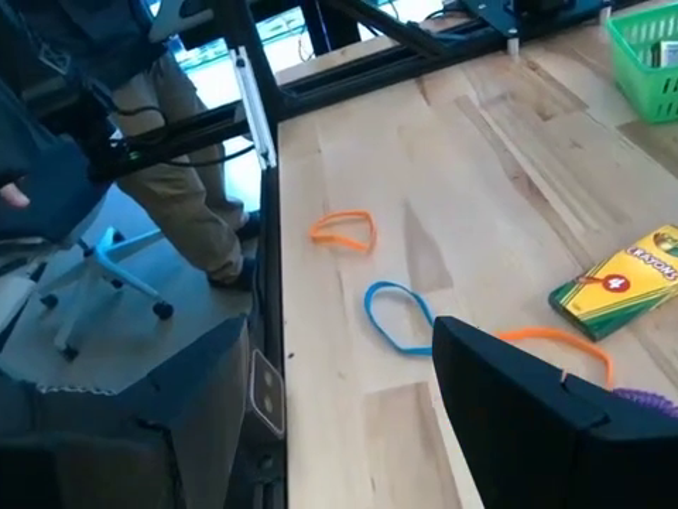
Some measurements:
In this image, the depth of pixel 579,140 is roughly 42.4 cm.
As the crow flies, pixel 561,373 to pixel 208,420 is 5.8 cm.
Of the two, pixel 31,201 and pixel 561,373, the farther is pixel 31,201.
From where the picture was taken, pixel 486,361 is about 8.2 cm away.
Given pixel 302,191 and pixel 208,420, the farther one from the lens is pixel 302,191.
